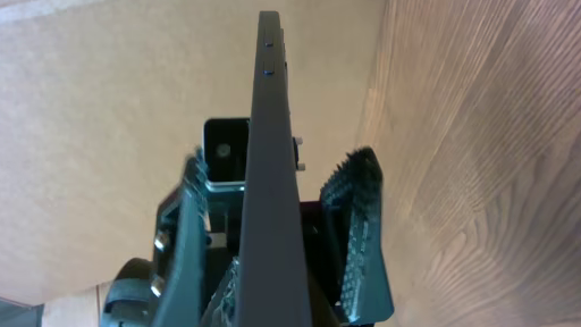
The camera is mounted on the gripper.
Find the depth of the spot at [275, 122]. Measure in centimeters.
around 9.8 cm
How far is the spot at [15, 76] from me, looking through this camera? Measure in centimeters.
around 35.4 cm
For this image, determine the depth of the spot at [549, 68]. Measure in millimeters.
around 285 mm
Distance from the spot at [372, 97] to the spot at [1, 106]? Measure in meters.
around 0.485 m
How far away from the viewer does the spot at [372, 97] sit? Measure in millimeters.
around 585 mm
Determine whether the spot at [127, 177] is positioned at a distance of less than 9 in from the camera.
no
